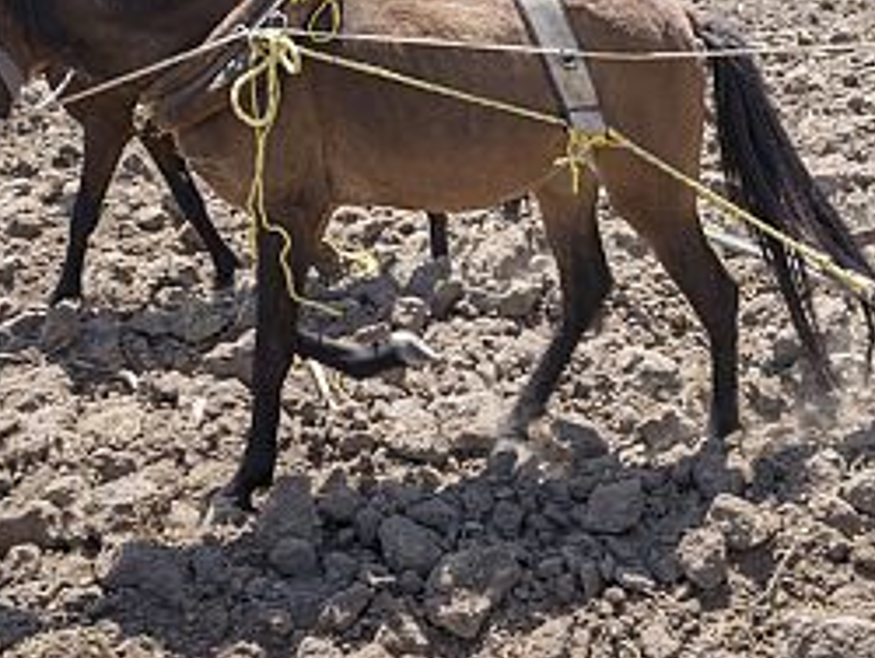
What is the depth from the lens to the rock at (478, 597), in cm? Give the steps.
Opposite edges: (501, 544), (438, 628)
Actual span across the line of sight ~ 23.7 cm
Span in pixels = sqrt((501 - 438)**2 + (628 - 544)**2) = 105 px
Focal length ~ 1560 px
Depth = focal length * actual span / span in pixels = 1560 * 23.7 / 105 = 352.1 cm
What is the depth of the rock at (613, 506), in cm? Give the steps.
Opposite edges: (583, 506), (646, 506)
Actual span across the line of sight ~ 15.3 cm
Span in pixels = 646 - 583 = 63 px
Depth = focal length * actual span / span in pixels = 1560 * 15.3 / 63 = 378.9 cm
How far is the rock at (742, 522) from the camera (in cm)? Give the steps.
Opposite edges: (708, 510), (771, 540)
Actual span across the line of sight ~ 16.2 cm
Span in pixels = sqrt((771 - 708)**2 + (540 - 510)**2) = 70 px
Depth = focal length * actual span / span in pixels = 1560 * 16.2 / 70 = 361.0 cm
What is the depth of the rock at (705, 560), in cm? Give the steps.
Opposite edges: (703, 527), (703, 592)
Actual span across the line of sight ~ 14.7 cm
Span in pixels = 592 - 527 = 65 px
Depth = focal length * actual span / span in pixels = 1560 * 14.7 / 65 = 352.8 cm
